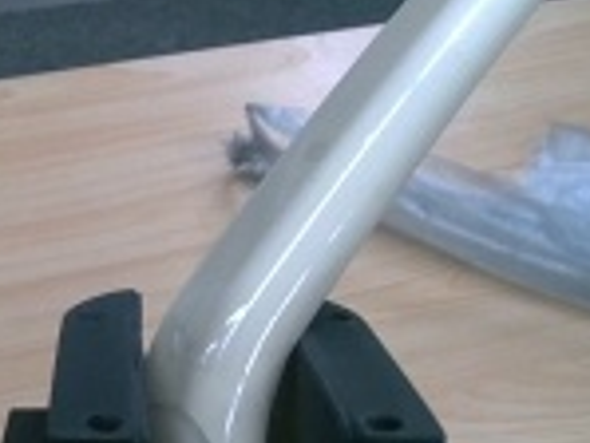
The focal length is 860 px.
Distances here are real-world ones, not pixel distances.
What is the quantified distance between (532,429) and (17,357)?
0.201m

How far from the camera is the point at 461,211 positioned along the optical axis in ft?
1.294

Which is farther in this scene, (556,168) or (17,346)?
(556,168)

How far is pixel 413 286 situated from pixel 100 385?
316 millimetres

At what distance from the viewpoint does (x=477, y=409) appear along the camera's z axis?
350 mm

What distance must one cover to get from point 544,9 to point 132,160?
29.4cm

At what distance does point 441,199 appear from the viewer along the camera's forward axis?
0.396 meters

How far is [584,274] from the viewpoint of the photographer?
39.6 centimetres

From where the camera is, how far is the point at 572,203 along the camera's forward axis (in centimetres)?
43.2

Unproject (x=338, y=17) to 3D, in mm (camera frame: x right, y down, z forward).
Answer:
(66, -357, 1620)

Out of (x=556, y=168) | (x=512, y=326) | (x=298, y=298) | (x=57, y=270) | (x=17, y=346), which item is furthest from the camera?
(x=556, y=168)

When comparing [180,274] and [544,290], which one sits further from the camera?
[544,290]

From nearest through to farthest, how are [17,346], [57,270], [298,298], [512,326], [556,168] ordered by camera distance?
[298,298], [17,346], [57,270], [512,326], [556,168]

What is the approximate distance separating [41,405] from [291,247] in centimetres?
24.1

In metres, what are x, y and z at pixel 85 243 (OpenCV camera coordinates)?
(-0.091, 0.009, 0.366)

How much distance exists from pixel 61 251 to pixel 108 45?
1.145 metres

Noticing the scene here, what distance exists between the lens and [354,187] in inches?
3.77

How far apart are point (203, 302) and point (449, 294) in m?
0.308

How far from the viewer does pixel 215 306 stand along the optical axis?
9.2 centimetres

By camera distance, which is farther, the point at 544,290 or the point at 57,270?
the point at 544,290

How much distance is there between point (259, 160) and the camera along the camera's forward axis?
400 millimetres

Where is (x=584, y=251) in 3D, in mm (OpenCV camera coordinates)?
(121, 15, 404)

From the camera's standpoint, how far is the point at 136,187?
39.7 centimetres
